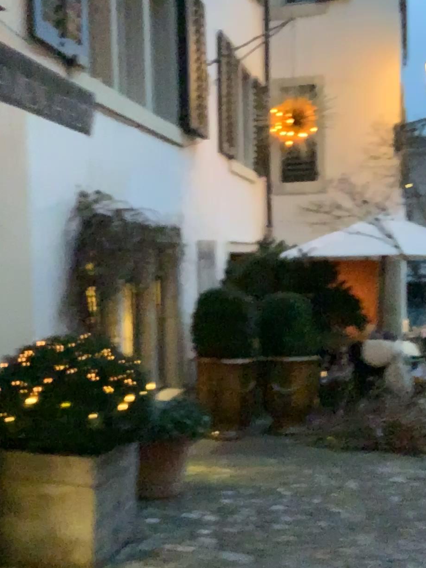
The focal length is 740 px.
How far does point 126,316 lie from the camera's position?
15.9 feet

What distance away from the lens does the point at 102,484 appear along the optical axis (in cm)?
367

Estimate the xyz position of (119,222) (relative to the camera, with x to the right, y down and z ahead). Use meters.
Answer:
(-0.60, -0.40, 4.80)

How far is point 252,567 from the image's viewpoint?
11.8 ft

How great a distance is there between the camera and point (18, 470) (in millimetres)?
3590

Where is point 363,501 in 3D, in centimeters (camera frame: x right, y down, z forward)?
(99, 143, 487)

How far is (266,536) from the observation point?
4.08m

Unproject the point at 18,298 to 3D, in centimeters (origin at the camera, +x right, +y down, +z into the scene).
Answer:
(-111, 9, 421)

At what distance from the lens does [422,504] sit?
480 cm

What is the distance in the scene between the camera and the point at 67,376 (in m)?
3.57

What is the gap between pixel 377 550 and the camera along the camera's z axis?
12.9 feet

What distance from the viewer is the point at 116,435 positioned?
11.8ft
